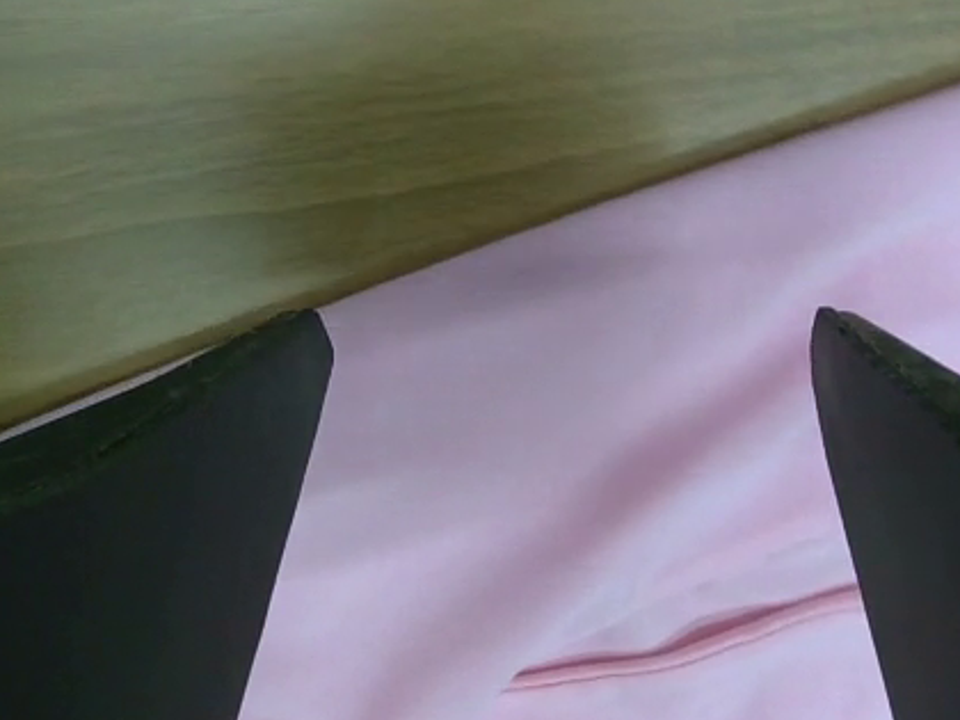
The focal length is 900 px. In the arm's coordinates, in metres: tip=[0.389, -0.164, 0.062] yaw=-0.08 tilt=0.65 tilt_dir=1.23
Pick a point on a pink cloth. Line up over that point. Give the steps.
Pink cloth: at (568, 547)
Where the gripper would land: (535, 252)
Error right in the image ≈ 0.007 m
Error up in the image ≈ -0.076 m
Image right, in the arm's axes = (cos(yaw), sin(yaw)) = (cos(-0.08), sin(-0.08)) = (0.997, -0.080)
Image up, in the arm's axes = (-sin(yaw), cos(yaw)) = (0.080, 0.997)
Move = error right * image right + error up * image up = 0.007 * (0.997, -0.080) + (-0.076) * (0.080, 0.997) = (0.001, -0.076) m
Target = tip + move = (0.389, -0.164) + (0.001, -0.076) = (0.390, -0.240) m
Length of the move = sqrt(0.001^2 + (-0.076)^2) = 0.076 m
Lined up before moving (within 0.02 m)? 0.076 >= 0.02, so no
